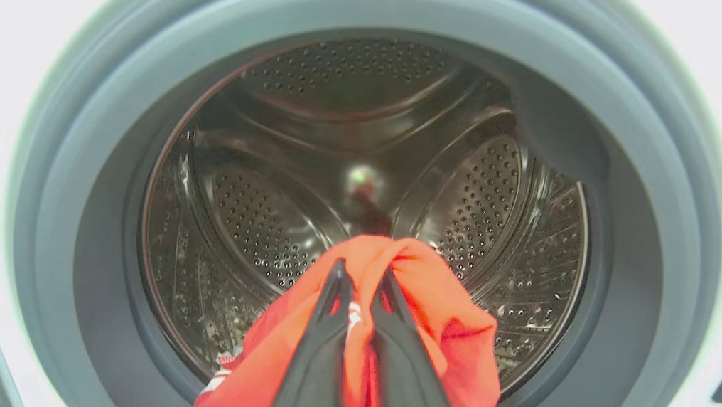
(1) Not the pixel distance, the real one: how far is the point at (644,151) from the point at (143,231), in mm? Number only.
Solution: 286
(2) What distance is there between the point at (46,32) and the point at (506,0), in mm? Number only.
Solution: 158
(3) distance from camera to the point at (595,392), in mm? Number only.
Solution: 179
(4) What's the distance to the point at (688,396) from the camera position, in mm? Number only.
Solution: 171
